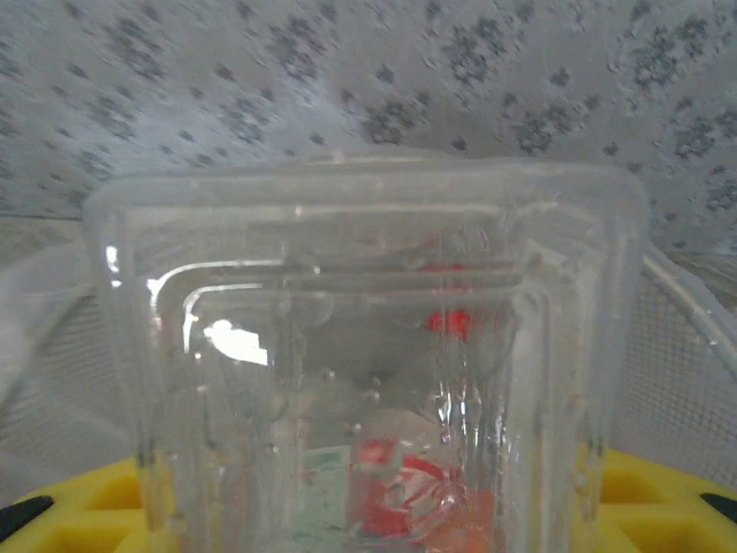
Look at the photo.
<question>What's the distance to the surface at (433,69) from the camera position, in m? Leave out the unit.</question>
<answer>0.300</answer>
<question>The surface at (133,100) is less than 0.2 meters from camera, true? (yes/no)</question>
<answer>no</answer>
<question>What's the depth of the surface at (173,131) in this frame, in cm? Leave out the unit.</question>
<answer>38.3</answer>
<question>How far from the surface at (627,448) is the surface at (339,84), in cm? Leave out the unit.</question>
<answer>28.1</answer>
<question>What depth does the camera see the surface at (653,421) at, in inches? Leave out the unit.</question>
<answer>6.9</answer>
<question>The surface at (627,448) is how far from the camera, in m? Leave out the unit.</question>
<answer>0.190</answer>
